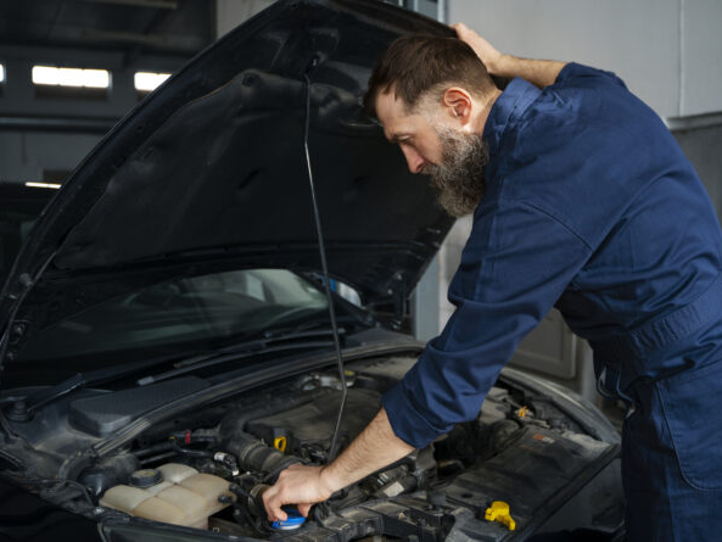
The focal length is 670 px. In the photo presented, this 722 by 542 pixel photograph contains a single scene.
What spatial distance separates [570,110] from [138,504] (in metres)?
1.19

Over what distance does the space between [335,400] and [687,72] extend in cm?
312

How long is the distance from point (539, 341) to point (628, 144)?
141 inches

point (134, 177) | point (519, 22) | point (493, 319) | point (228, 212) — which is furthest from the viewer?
point (519, 22)

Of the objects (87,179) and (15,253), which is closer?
(87,179)

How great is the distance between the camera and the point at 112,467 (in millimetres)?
1544

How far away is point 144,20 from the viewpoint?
31.0 feet

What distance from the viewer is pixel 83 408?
5.39ft

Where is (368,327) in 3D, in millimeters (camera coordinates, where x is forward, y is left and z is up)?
(2554, -29, -214)

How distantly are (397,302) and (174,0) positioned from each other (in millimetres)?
7341

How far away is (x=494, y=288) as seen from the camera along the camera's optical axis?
118 cm

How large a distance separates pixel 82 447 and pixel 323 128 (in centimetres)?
98

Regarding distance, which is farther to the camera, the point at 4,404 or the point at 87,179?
the point at 4,404

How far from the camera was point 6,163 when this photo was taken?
35.6 feet

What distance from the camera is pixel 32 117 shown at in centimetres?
1078

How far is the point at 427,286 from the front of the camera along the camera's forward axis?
4.77m

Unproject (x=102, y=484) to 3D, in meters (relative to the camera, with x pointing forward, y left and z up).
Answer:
(1.48, 0.56, -0.47)

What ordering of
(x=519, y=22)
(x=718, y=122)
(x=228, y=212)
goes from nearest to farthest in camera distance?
(x=228, y=212) < (x=718, y=122) < (x=519, y=22)

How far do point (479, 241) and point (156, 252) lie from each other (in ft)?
3.18

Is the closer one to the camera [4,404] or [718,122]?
[4,404]

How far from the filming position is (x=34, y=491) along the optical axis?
4.44ft

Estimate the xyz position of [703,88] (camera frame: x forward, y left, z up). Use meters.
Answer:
(3.73, -1.95, 1.04)

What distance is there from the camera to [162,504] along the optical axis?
4.69 ft
